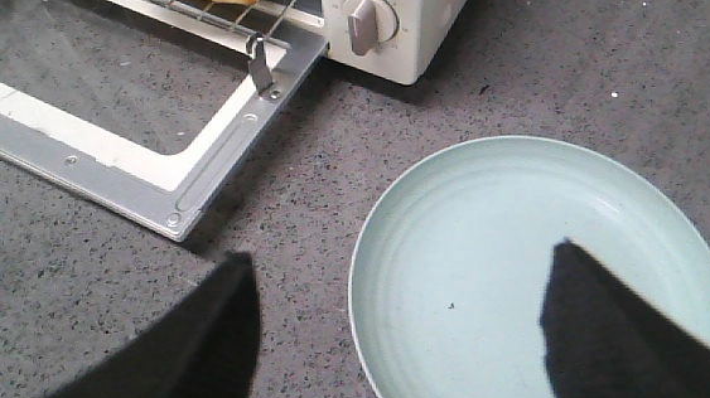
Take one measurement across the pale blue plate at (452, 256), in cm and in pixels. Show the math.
Actual size ≈ 19.4 cm
Opposite edges: (361, 359), (681, 214)
Apparent size = √((681 − 361)² + (359 − 214)²) = 351 px
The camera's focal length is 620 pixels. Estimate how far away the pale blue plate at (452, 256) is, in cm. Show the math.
Distance = focal length × actual size ÷ apparent size = 620 × 19.4 ÷ 351 = 34.3 cm
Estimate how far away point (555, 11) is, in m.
0.501
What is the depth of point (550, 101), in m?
0.439
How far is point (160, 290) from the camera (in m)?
0.339
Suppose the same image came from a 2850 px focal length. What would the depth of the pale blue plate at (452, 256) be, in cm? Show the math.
Distance = focal length × actual size ÷ apparent size = 2850 × 19.4 ÷ 351 = 157.5 cm
